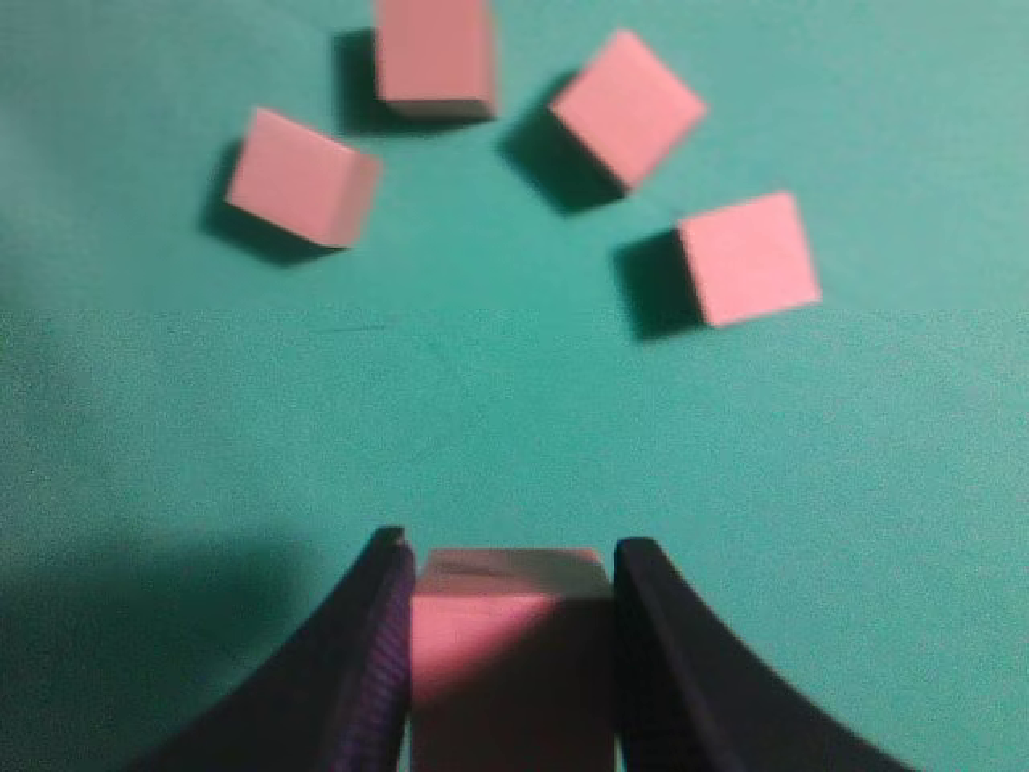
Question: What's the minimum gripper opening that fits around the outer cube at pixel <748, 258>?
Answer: It's about 3.2 cm across.

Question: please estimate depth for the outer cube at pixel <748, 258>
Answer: Roughly 22.2 cm from the viewpoint.

